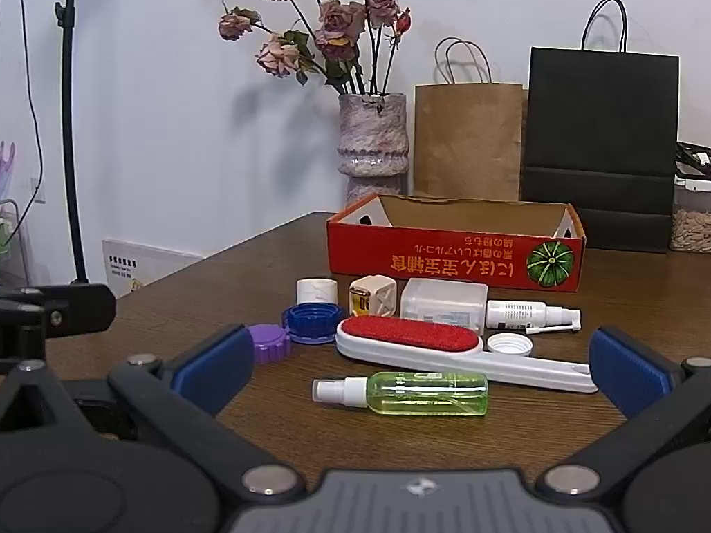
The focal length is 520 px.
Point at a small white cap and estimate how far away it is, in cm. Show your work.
Position in the image: (509, 345)
Edge pixels: (486, 340), (533, 346)
Span in the image = sqrt((533 - 486)^2 + (346 - 340)^2) = 47 px
Real span ≈ 4.3 cm
Distance from the camera = focal length * real span / span in the image = 520 * 4.3 / 47 = 47.6 cm
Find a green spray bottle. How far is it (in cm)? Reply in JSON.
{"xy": [416, 393], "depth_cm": 35.1}
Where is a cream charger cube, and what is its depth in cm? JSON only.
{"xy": [374, 294], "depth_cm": 51.4}
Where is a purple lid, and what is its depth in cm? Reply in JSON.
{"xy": [268, 343], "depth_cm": 43.2}
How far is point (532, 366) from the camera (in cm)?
39.5
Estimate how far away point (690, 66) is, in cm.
82.4
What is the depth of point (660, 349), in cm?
45.7
